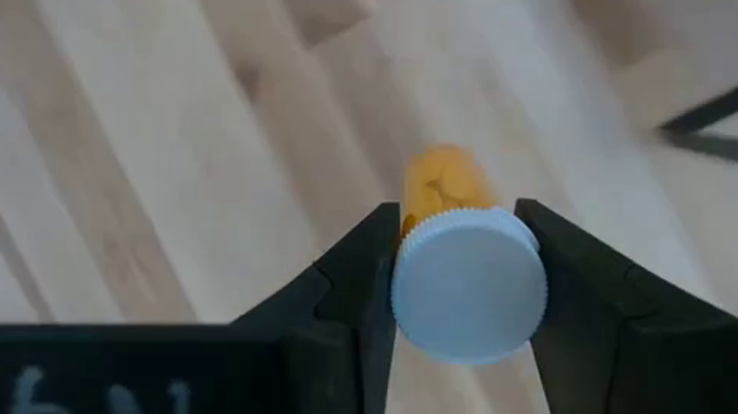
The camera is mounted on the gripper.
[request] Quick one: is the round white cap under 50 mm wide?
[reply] Yep
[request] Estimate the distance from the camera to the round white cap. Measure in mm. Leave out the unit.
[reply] 81
